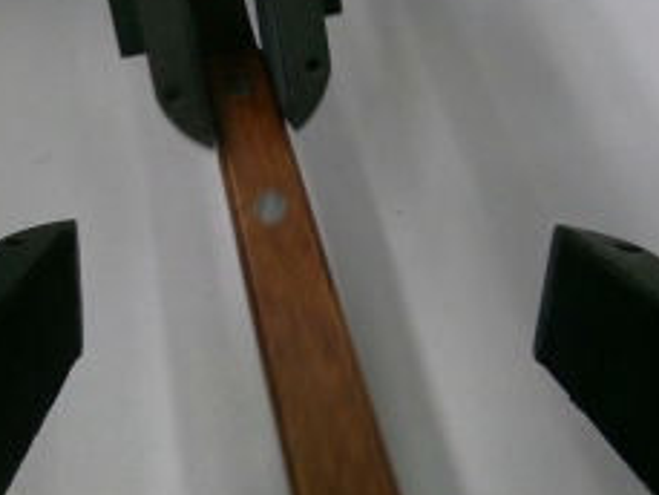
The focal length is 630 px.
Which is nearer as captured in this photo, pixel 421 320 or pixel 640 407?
pixel 640 407

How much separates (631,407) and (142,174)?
0.470 ft

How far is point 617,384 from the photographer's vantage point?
0.085 metres

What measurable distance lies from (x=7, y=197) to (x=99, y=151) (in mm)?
31

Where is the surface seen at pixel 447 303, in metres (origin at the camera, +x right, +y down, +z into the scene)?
(0.030, 0.014, 0.172)

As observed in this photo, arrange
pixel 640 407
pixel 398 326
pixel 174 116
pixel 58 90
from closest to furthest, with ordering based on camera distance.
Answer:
pixel 640 407 → pixel 174 116 → pixel 398 326 → pixel 58 90

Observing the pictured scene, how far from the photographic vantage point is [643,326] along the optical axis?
0.079 m

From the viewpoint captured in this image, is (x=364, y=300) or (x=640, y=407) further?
(x=364, y=300)

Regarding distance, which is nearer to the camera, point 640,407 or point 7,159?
point 640,407

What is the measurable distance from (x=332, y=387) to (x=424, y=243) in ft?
0.290

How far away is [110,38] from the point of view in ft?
0.666

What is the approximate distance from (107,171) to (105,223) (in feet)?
0.057

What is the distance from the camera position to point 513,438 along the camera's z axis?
0.523ft

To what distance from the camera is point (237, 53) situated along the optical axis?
120 millimetres

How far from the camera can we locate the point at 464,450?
0.518 ft

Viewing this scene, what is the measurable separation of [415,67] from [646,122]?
0.068m

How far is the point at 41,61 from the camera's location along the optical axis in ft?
0.651

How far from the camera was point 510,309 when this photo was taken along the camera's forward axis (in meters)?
0.172

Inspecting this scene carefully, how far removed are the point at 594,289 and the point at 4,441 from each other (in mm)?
75

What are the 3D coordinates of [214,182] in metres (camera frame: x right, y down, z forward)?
(-0.034, -0.019, 0.183)

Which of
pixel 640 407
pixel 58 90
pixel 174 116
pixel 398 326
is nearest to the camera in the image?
pixel 640 407

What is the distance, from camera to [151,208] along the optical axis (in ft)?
0.588

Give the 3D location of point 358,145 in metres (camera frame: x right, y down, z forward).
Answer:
(0.008, -0.031, 0.189)
